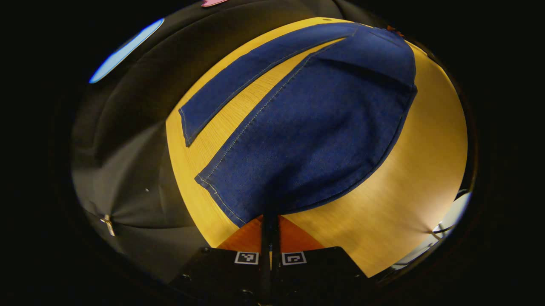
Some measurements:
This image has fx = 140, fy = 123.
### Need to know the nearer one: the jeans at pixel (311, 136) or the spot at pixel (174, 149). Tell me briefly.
It looks like the jeans at pixel (311, 136) is nearer.

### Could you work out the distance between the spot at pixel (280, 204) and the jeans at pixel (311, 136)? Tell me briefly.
About 9.3 cm.

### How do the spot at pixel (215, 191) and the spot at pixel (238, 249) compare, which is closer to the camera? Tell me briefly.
Pretty sure it's the spot at pixel (238, 249).

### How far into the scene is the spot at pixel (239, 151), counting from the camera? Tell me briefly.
About 18.3 cm from the camera.

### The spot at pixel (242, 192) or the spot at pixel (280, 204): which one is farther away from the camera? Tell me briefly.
The spot at pixel (242, 192) is more distant.

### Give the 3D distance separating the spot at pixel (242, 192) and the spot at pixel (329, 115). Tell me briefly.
Roughly 15.3 cm in a straight line.

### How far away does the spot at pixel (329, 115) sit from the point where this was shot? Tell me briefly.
I'd say 14.6 cm.

